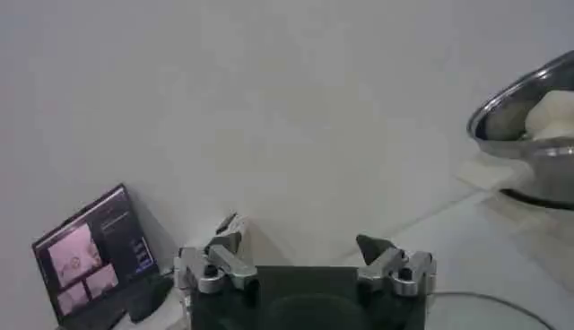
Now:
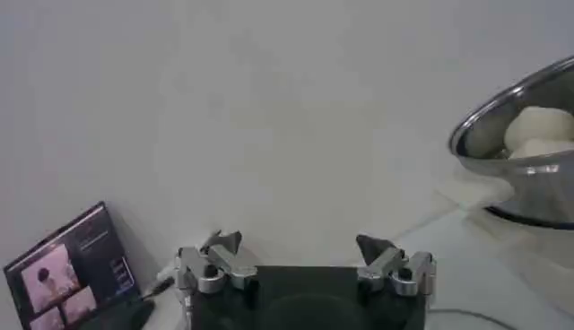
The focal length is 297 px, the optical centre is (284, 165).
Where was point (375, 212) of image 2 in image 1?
[389, 198]
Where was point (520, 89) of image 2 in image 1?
[546, 72]
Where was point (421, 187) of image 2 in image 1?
[437, 174]
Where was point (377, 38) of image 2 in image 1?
[395, 21]
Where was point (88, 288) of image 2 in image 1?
[110, 265]
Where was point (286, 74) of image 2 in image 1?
[302, 59]
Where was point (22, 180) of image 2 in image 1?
[47, 162]
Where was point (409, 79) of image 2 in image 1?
[427, 63]
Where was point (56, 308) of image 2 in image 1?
[80, 284]
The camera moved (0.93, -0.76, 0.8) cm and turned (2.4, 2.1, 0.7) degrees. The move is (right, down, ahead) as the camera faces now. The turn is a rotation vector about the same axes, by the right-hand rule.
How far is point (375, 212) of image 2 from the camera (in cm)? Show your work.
Match in image 1: (389, 198)
Lens distortion: small
Without the rotation = (389, 198) rotated by (-2.4, -2.1, -0.7) degrees = (378, 209)
Disparity in x = 378 - 375 = 3 px, too small to triangulate
Depth: about 68.0 cm
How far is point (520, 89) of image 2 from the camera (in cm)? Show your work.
Match in image 1: (546, 72)
Lens distortion: small
Without the rotation = (546, 72) rotated by (-2.4, -2.1, -0.7) degrees = (523, 85)
Disparity in y = 85 - 89 = -4 px, too small to triangulate
Depth: about 41.9 cm
